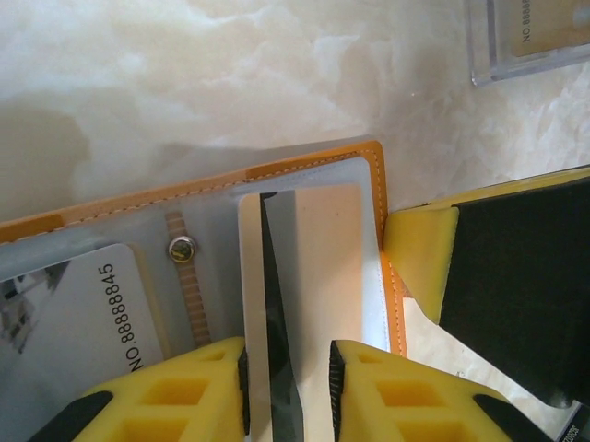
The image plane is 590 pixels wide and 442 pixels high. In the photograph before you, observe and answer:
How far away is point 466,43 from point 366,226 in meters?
0.102

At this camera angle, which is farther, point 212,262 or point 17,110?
point 212,262

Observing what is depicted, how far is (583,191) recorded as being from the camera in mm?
78

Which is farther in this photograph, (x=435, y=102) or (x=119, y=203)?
(x=435, y=102)

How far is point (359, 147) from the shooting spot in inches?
4.97

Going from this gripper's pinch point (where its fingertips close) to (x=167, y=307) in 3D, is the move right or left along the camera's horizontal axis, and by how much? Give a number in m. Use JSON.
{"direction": "left", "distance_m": 0.031}

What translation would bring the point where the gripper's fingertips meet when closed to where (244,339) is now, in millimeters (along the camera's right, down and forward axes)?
(-12, -6, -6)

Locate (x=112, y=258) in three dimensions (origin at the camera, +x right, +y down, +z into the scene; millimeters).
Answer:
(-39, 8, 80)

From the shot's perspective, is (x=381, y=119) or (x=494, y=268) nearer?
(x=494, y=268)

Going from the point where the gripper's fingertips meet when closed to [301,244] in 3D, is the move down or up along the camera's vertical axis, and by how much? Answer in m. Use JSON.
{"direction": "up", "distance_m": 0.028}

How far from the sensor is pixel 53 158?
7.3 centimetres

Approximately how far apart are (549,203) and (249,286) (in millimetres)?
73

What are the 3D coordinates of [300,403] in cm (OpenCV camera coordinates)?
(0.4, 5.4, 10.8)

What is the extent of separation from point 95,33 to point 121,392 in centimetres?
7.2

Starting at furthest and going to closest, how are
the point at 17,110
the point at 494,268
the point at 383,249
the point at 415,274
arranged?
the point at 383,249
the point at 415,274
the point at 494,268
the point at 17,110

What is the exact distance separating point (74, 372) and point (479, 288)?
100 millimetres

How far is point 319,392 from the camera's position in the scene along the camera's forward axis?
0.114 metres

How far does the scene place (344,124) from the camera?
0.121 metres

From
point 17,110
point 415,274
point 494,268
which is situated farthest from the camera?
point 415,274

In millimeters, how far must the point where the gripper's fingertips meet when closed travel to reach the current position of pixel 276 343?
6

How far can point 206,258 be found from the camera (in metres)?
0.096

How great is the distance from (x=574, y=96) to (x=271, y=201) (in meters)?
0.274

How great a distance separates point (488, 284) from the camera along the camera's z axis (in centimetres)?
9.5

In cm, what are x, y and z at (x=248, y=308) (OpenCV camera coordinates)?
(-1.0, 2.1, 9.0)

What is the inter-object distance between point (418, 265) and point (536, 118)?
0.560 ft

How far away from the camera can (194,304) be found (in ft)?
0.312

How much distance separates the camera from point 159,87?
8.4cm
